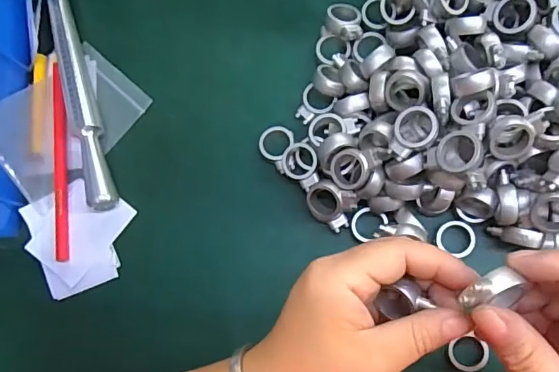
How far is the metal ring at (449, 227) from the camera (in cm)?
32.0
